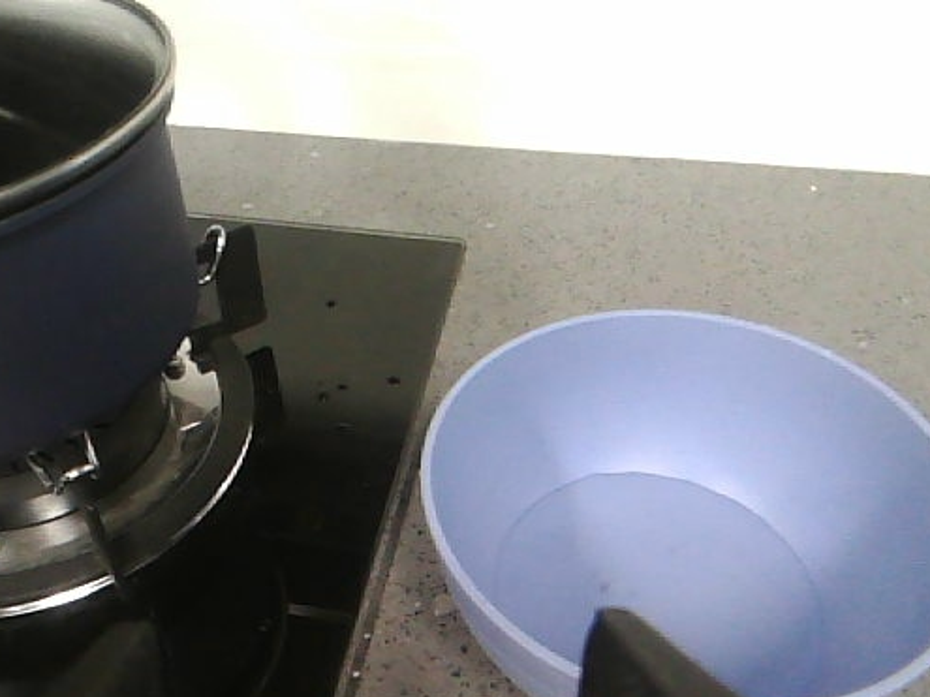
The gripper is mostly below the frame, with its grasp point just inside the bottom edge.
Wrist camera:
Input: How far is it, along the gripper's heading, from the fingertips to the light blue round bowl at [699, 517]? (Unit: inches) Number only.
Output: 7.7
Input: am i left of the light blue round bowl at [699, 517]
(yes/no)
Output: yes
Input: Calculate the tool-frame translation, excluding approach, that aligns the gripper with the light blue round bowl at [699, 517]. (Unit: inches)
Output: right by 4.6 and down by 2.9
